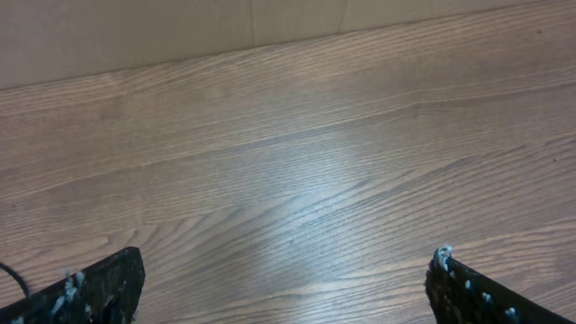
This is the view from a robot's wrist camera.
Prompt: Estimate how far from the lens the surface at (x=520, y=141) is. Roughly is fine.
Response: Approximately 18 inches.

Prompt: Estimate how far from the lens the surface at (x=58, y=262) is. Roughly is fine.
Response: Approximately 15 inches.

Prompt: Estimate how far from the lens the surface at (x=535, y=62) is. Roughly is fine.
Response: Approximately 20 inches.

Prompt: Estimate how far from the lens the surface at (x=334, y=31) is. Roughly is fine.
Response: Approximately 20 inches.

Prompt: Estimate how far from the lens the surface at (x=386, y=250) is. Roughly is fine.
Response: Approximately 16 inches.

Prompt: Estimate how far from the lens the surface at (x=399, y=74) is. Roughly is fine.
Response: Approximately 19 inches.

